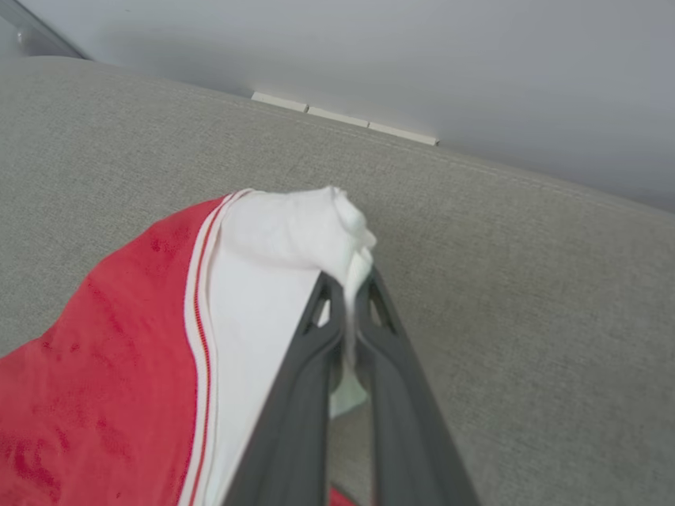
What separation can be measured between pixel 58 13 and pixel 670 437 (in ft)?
2.379

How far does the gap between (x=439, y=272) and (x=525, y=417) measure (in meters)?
0.085

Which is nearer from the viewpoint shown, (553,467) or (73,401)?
(553,467)

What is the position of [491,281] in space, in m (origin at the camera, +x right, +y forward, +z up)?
(0.086, 0.215, -0.016)

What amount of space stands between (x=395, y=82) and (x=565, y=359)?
0.271 meters

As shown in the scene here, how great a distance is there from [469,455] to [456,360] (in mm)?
46

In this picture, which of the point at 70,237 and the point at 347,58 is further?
the point at 347,58

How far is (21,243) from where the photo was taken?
0.295 m

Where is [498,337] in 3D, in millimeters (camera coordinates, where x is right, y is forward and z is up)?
(85, 203, -44)

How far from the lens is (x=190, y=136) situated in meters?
0.301

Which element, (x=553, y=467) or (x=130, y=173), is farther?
(x=130, y=173)

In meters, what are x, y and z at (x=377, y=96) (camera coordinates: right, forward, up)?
(0.039, 0.382, 0.155)

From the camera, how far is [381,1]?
0.931 ft

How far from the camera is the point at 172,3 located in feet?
1.261

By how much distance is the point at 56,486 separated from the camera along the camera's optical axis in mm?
210

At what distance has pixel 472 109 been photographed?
343mm

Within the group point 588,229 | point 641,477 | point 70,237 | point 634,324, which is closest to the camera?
point 641,477

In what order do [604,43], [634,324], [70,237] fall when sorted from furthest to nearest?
[70,237] > [604,43] > [634,324]

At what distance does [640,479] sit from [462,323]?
0.342 feet

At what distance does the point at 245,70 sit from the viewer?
0.437m

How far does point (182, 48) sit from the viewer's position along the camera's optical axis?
450mm

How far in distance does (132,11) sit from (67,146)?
0.205 m

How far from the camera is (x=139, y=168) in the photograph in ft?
0.981
